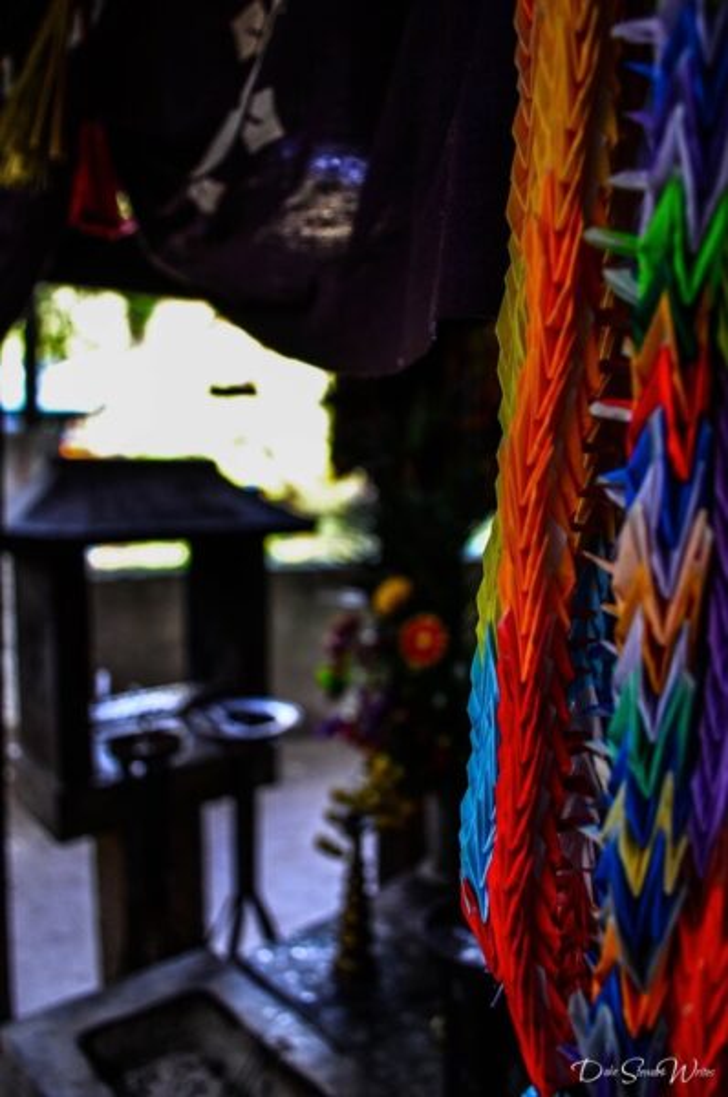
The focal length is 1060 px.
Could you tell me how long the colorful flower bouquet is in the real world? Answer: ~0.36 meters.
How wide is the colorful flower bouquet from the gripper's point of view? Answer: ~0.22 meters.
